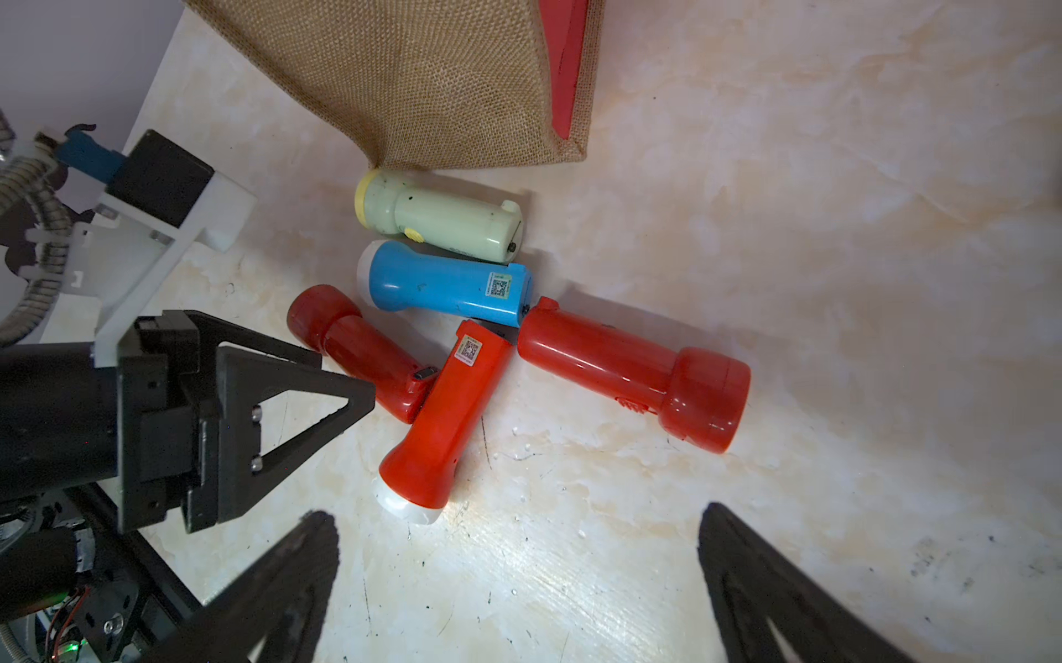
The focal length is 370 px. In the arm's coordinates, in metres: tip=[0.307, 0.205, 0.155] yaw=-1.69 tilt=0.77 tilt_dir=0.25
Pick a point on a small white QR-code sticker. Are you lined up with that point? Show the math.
Small white QR-code sticker: at (470, 346)
Going straight down, the gripper lands at: (595, 465)
Gap right in the image ≈ -0.071 m
Gap up in the image ≈ 0.067 m
Image right, in the arm's axes = (cos(yaw), sin(yaw)) = (cos(-1.69), sin(-1.69)) = (-0.119, -0.993)
Image up, in the arm's axes = (-sin(yaw), cos(yaw)) = (0.993, -0.119)
Move = gap right × image right + gap up × image up = -0.071 × (-0.119, -0.993) + 0.067 × (0.993, -0.119) = (0.075, 0.063) m
New position = tip + move = (0.307, 0.205) + (0.075, 0.063) = (0.382, 0.268) m
Distance to move = √(0.075² + 0.063²) = 0.098 m
Lined up (within 0.02 m)? 0.098 ≥ 0.02, so no
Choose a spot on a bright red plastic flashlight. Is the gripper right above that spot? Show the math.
Bright red plastic flashlight: at (687, 385)
Going straight down, the gripper lands at: (595, 465)
Gap right in the image ≈ 0.052 m
Gap up in the image ≈ 0.042 m
Image right, in the arm's axes = (cos(yaw), sin(yaw)) = (cos(-1.69), sin(-1.69)) = (-0.119, -0.993)
Image up, in the arm's axes = (-sin(yaw), cos(yaw)) = (0.993, -0.119)
Move = gap right × image right + gap up × image up = 0.052 × (-0.119, -0.993) + 0.042 × (0.993, -0.119) = (0.036, -0.057) m
New position = tip + move = (0.307, 0.205) + (0.036, -0.057) = (0.343, 0.148) m
Distance to move = √(0.036² + (-0.057)²) = 0.067 m
Lined up (within 0.02 m)? 0.067 ≥ 0.02, so no
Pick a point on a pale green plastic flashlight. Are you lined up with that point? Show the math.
Pale green plastic flashlight: at (477, 229)
Going straight down, the gripper lands at: (595, 465)
Gap right in the image ≈ -0.066 m
Gap up in the image ≈ 0.139 m
Image right, in the arm's axes = (cos(yaw), sin(yaw)) = (cos(-1.69), sin(-1.69)) = (-0.119, -0.993)
Image up, in the arm's axes = (-sin(yaw), cos(yaw)) = (0.993, -0.119)
Move = gap right × image right + gap up × image up = -0.066 × (-0.119, -0.993) + 0.139 × (0.993, -0.119) = (0.146, 0.049) m
New position = tip + move = (0.307, 0.205) + (0.146, 0.049) = (0.453, 0.254) m
Distance to move = √(0.146² + 0.049²) = 0.154 m
Lined up (within 0.02 m)? 0.154 ≥ 0.02, so no
